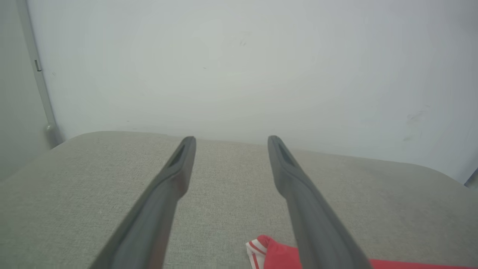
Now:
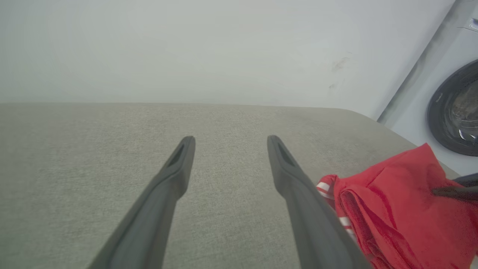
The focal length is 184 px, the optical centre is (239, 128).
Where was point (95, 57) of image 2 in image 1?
[198, 104]
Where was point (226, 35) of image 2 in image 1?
[300, 90]
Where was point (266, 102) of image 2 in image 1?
[332, 149]
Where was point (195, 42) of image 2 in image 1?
[273, 96]
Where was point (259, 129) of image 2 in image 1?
[330, 178]
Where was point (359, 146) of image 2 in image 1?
[437, 209]
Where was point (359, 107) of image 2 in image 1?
[442, 163]
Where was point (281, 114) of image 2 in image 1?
[351, 165]
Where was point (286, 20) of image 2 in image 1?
[357, 78]
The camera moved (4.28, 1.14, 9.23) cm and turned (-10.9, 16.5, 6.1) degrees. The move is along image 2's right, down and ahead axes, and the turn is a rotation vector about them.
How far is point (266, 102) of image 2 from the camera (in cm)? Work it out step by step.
In image 1: (332, 149)
Lens distortion: small
Without the rotation = (332, 149) rotated by (10.9, -16.5, -6.1) degrees = (272, 107)
Disparity in x = 272 - 266 = 6 px, too small to triangulate
Estimated depth ≈ 73.9 cm
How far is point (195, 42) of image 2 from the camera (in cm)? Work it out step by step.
In image 1: (273, 96)
Lens distortion: small
Without the rotation = (273, 96) rotated by (10.9, -16.5, -6.1) degrees = (214, 58)
Disparity in x = 214 - 195 = 19 px
Pixels from centre = 214 - 239 = -25 px
Depth = (focal length * move right - pixels from centre * move ahead) / disparity = (184 * 4.28 - (-25) * 9.23) / 19 = (787.52 - (-230.75)) / 19 = 1018.27 / 19 = 53.6 cm
